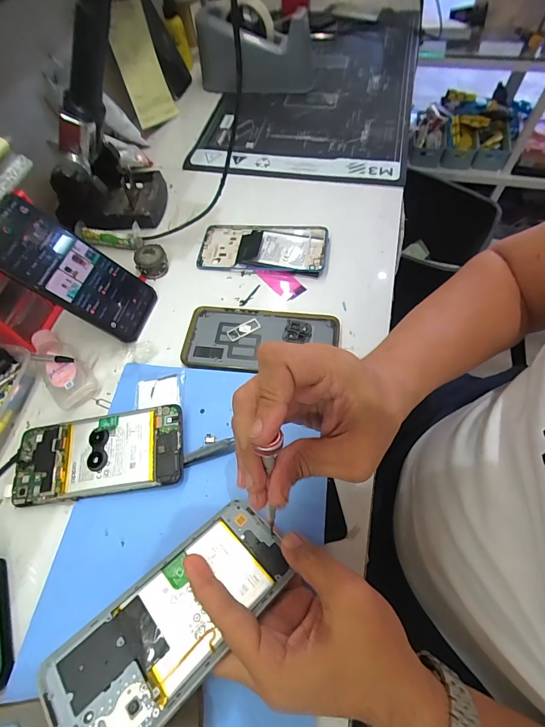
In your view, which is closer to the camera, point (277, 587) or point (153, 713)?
point (153, 713)

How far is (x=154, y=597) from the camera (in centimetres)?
24.2

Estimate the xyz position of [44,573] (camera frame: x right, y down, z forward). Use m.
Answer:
(-0.194, 0.179, 0.298)

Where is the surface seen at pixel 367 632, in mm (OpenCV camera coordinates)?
(54, 154, 200)

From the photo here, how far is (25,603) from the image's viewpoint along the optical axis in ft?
0.938

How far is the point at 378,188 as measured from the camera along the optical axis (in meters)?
0.506

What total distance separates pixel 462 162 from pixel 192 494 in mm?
1418

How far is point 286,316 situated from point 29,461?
0.961ft

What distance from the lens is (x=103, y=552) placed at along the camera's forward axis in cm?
29.5

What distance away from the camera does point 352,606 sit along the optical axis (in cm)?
20.8

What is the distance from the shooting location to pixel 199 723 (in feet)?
0.770

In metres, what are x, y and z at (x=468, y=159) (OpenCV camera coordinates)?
(0.680, -0.707, 1.217)

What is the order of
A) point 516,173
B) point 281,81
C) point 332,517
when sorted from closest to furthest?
point 332,517 < point 281,81 < point 516,173

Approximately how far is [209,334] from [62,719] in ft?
1.022

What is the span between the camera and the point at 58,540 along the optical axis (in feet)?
1.020

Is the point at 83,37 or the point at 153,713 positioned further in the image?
the point at 83,37

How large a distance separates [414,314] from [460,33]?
140.4 centimetres

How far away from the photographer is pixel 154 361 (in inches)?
15.25

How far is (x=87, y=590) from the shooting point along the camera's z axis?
0.280m

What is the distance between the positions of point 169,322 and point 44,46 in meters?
0.404

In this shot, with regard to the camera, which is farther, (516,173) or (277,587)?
(516,173)

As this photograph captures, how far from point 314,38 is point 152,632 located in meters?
1.081

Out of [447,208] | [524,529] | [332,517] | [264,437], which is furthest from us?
[447,208]
